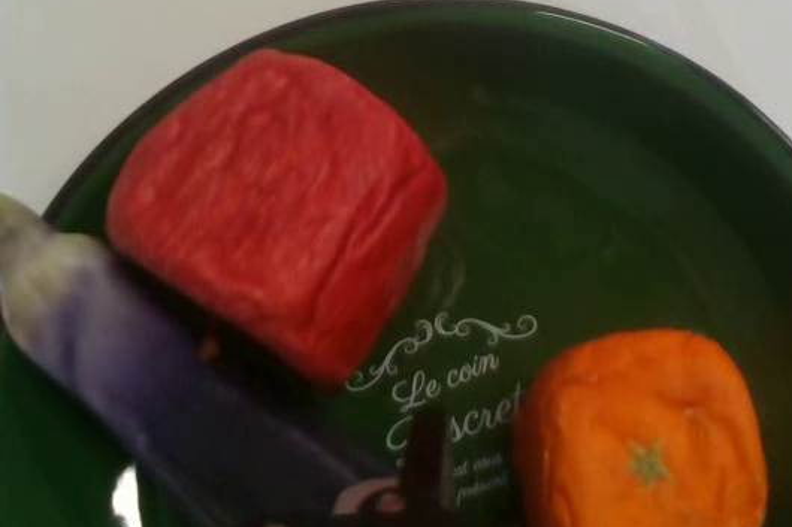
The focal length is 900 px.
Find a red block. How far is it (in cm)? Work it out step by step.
Position in the image: (284, 199)
Edge pixels: (165, 118), (409, 280)
Apparent span = √((409 - 165)² + (280 - 118)²) = 293 px
Physical span ≈ 6.5 cm
Depth = focal length · physical span / apparent span = 900 · 6.5 / 293 = 20.0 cm
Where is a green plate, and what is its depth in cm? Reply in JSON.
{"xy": [625, 194], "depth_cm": 24.3}
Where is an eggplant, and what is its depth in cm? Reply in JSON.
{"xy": [220, 448], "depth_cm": 20.0}
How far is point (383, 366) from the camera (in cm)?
24.1
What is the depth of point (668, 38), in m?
0.261
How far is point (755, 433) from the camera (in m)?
0.189
